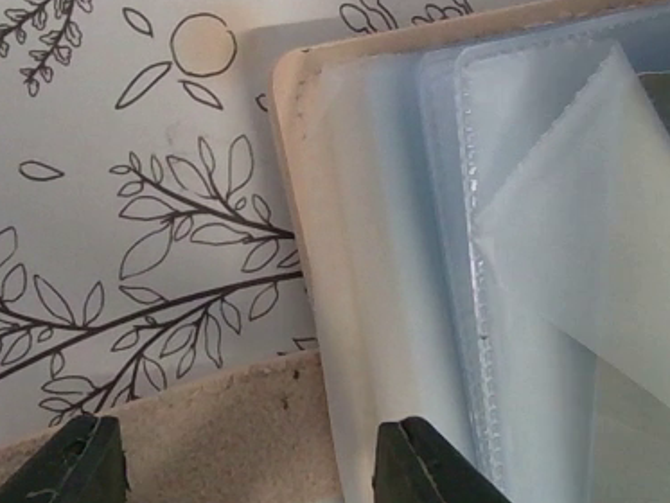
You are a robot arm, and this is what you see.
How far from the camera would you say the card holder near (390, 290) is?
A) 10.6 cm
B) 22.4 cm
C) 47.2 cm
A) 10.6 cm
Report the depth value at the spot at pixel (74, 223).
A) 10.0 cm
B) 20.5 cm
A) 10.0 cm
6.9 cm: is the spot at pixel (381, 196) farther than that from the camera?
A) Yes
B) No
A) Yes
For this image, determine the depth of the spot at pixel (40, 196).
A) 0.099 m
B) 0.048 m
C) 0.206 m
A) 0.099 m
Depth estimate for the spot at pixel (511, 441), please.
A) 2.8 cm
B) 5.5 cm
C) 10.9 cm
C) 10.9 cm
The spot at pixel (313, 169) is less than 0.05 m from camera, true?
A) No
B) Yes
A) No
